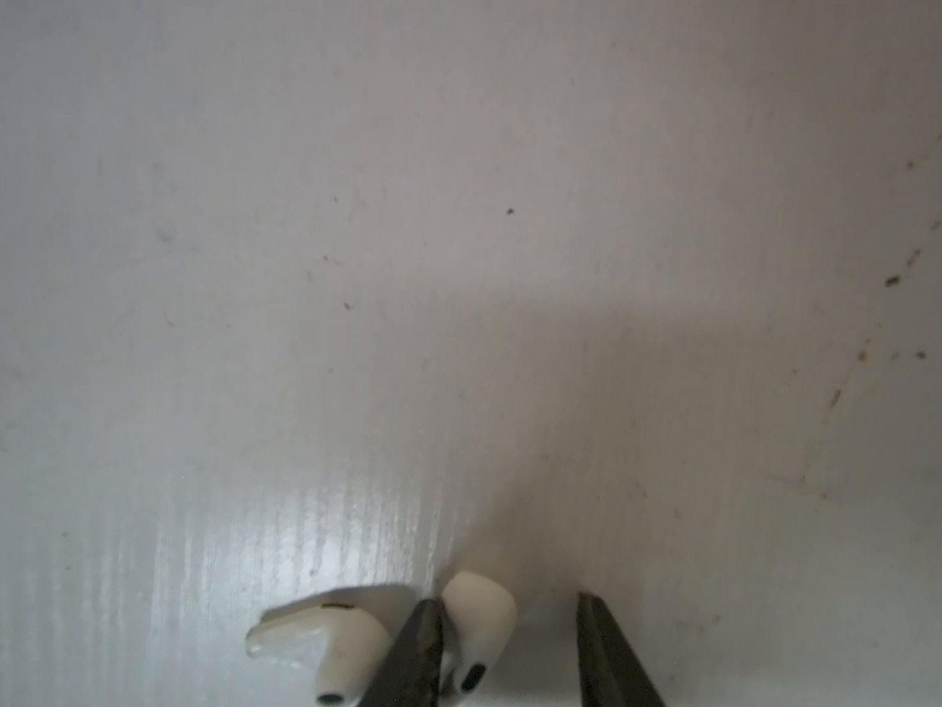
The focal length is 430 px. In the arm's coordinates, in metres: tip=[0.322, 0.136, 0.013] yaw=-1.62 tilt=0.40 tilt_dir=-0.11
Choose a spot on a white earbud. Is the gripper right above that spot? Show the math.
White earbud: at (479, 604)
Going straight down, the gripper lands at: (506, 622)
Offset right in the image: about -0.006 m
Offset up in the image: about 0.004 m
Image right, in the arm's axes = (cos(yaw), sin(yaw)) = (cos(-1.62), sin(-1.62)) = (-0.049, -0.999)
Image up, in the arm's axes = (-sin(yaw), cos(yaw)) = (0.999, -0.049)
Move = offset right * image right + offset up * image up = -0.006 * (-0.049, -0.999) + 0.004 * (0.999, -0.049) = (0.004, 0.006) m
Goal = tip + move = (0.322, 0.136) + (0.004, 0.006) = (0.326, 0.142) m
Distance to move = sqrt(0.004^2 + 0.006^2) = 0.007 m
Lined up (within 0.02 m)? 0.007 < 0.02, so yes
